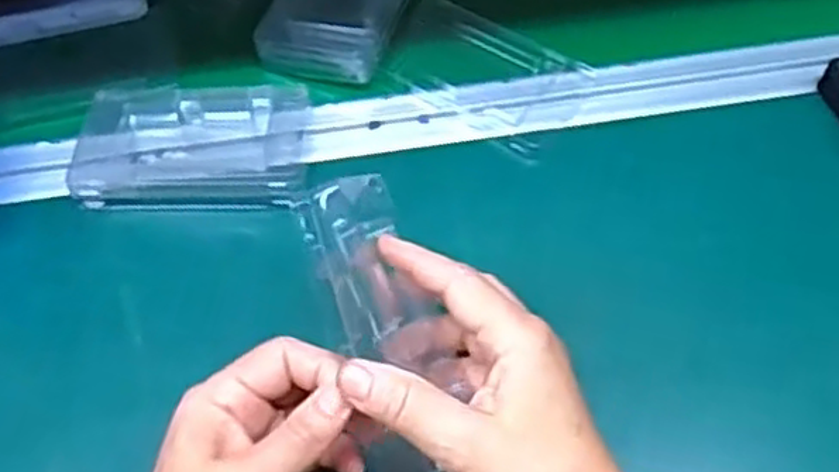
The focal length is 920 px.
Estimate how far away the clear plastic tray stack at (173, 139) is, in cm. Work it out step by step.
Opposite edges: (74, 146), (306, 145)
True span ≈ 13.2 cm
Span in pixels = √((306 − 74)² + (146 − 145)²) = 232 px
Distance from the camera = focal length × true span / span in pixels = 920 × 13.2 / 232 = 52.3 cm
